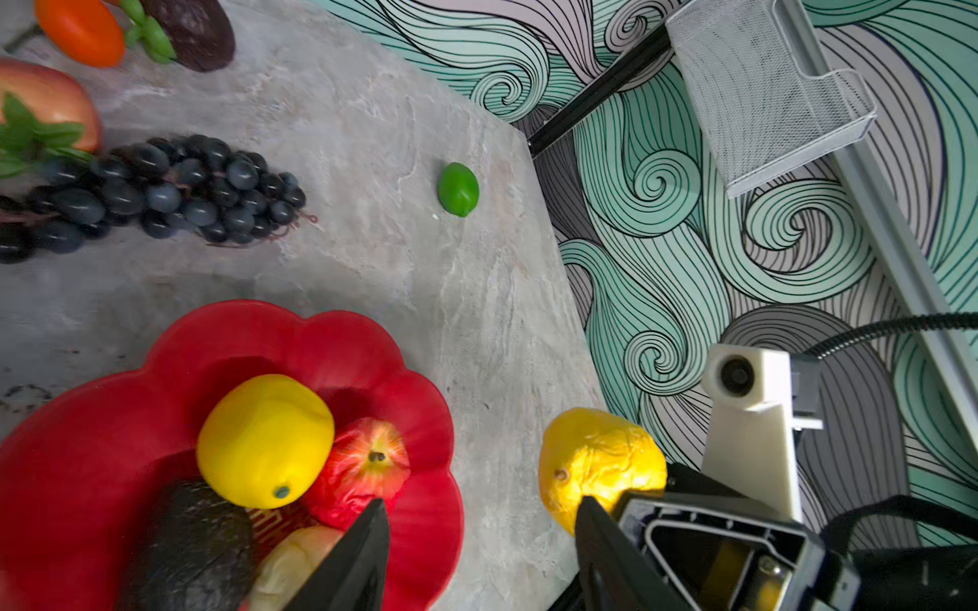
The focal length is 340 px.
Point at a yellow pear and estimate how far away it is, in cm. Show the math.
Position in the image: (597, 465)
Edges: (539, 488), (647, 433)
Apparent span = √((647 - 539)² + (488 - 433)²) = 121 px
Physical span ≈ 5.1 cm
Distance from the camera = focal length × physical span / apparent span = 340 × 5.1 / 121 = 14.3 cm
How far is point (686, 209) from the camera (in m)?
0.60
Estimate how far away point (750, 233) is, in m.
0.54
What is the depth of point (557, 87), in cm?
67.6
